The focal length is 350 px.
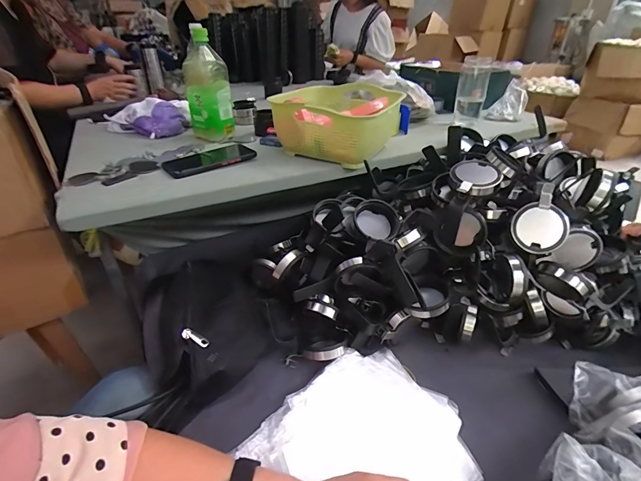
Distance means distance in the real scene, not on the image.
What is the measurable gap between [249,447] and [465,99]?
3.020 ft

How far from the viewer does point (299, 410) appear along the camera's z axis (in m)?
0.431

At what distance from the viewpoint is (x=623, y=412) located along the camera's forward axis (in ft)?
1.255

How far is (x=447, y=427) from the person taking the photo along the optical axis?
0.419m

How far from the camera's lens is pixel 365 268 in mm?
484

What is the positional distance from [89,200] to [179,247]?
0.795 ft

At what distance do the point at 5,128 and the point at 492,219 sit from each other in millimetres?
709

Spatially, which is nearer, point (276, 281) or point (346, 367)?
point (346, 367)

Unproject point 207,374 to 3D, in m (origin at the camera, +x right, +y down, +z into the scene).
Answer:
(-0.142, 0.170, 0.440)

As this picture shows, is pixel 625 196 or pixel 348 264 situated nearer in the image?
pixel 348 264

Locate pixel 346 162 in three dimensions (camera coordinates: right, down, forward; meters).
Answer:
(0.050, -0.147, 0.656)

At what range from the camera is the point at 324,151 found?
0.658 metres

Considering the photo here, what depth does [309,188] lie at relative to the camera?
0.669m

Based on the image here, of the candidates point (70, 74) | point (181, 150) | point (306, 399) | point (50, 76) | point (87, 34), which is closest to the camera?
point (306, 399)

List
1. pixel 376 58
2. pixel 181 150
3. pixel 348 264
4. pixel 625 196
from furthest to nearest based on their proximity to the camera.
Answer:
pixel 376 58, pixel 181 150, pixel 625 196, pixel 348 264

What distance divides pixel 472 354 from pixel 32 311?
0.747 meters

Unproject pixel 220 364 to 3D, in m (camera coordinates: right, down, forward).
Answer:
(-0.129, 0.161, 0.450)

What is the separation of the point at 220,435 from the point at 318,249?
27.3 cm

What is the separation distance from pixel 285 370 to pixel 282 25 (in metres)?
1.551

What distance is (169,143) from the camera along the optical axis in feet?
2.635

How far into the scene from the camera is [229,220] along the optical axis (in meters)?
0.771

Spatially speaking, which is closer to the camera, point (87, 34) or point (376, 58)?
point (87, 34)

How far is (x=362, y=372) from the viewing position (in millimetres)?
468
